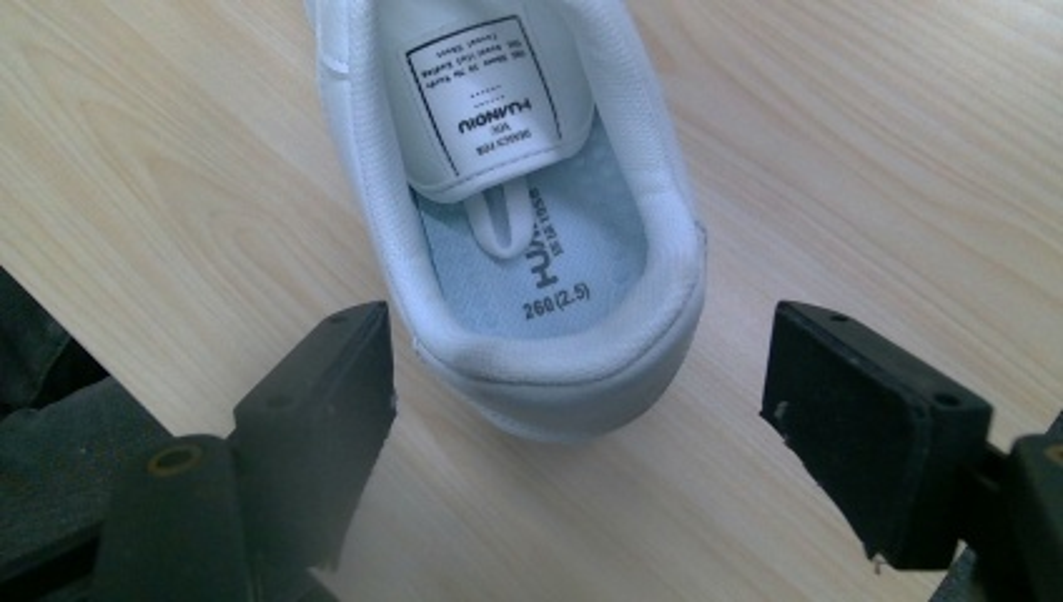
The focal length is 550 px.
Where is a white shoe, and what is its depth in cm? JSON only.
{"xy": [500, 124], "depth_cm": 15.3}
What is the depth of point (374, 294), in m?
0.214
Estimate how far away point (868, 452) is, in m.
0.076
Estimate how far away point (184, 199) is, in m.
0.224
